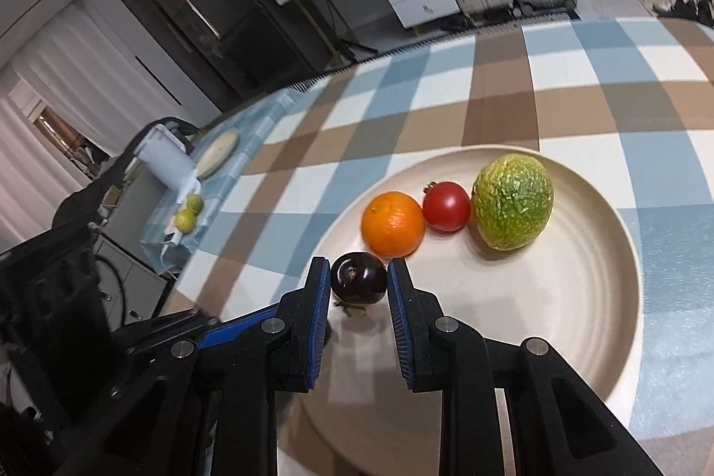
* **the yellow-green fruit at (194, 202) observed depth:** 67.3 cm
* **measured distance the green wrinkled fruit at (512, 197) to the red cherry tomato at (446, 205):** 4.6 cm
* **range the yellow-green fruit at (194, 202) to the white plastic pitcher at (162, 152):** 40.5 cm
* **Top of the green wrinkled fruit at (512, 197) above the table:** 4.9 cm
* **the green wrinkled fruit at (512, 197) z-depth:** 13.3 cm
